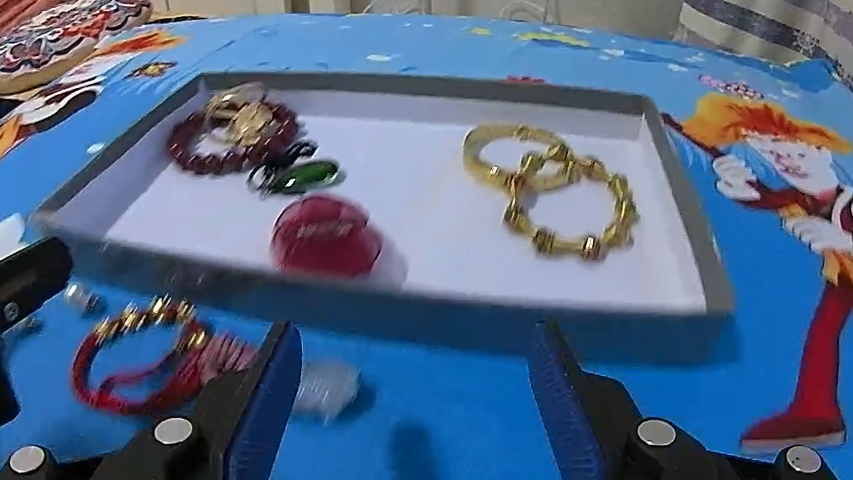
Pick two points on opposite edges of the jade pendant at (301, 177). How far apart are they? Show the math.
True span: about 3.8 cm
Edges: (267, 188), (339, 167)
Span in the image = sqrt((339 - 267)^2 + (188 - 167)^2) = 75 px
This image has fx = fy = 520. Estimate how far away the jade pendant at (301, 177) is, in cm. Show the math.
Depth = focal length * true span / span in the image = 520 * 3.8 / 75 = 26.3 cm
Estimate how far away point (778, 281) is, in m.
0.196
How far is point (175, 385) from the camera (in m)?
0.160
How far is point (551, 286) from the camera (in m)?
0.199
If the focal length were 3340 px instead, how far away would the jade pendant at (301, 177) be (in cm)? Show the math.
Depth = focal length * true span / span in the image = 3340 * 3.8 / 75 = 169.2 cm
